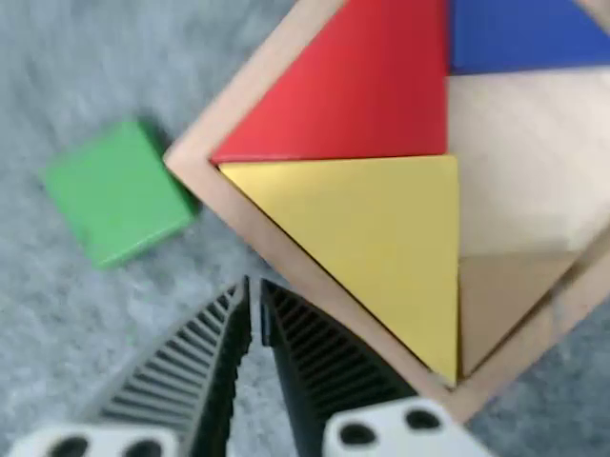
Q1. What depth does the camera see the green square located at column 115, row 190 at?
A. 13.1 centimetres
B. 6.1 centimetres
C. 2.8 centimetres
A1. A.

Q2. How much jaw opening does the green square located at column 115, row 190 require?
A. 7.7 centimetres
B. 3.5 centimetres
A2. B.

